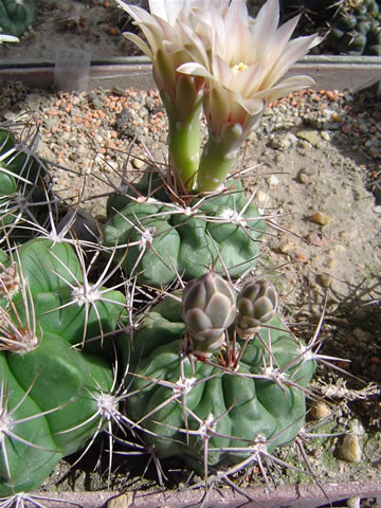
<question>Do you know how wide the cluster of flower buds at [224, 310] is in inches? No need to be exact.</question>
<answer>1 inch</answer>
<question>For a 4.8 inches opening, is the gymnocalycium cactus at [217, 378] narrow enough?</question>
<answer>yes</answer>
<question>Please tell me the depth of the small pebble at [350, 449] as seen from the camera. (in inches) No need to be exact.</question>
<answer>13 inches</answer>
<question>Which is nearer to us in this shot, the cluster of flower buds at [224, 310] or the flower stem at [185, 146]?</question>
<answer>the cluster of flower buds</answer>
